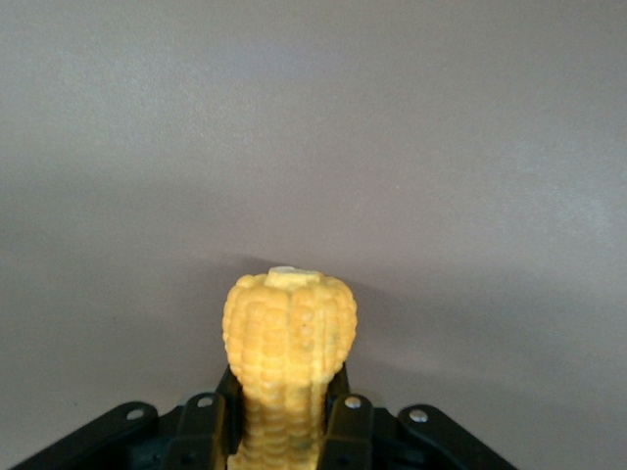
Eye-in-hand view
Q1. how far away is the spot at (x=308, y=365) from the camera in this shot
A1. Approx. 12 centimeters

Q2. What's the range from the camera to the spot at (x=374, y=332)?
A2. Approx. 17 centimeters

Q3. Which one's nearer, the cob at (x=291, y=343) or the spot at (x=43, y=421)?
A3. The cob at (x=291, y=343)

Q4. How far away does the spot at (x=122, y=205) sit from the point where this was shot?
A4. Approx. 17 centimeters

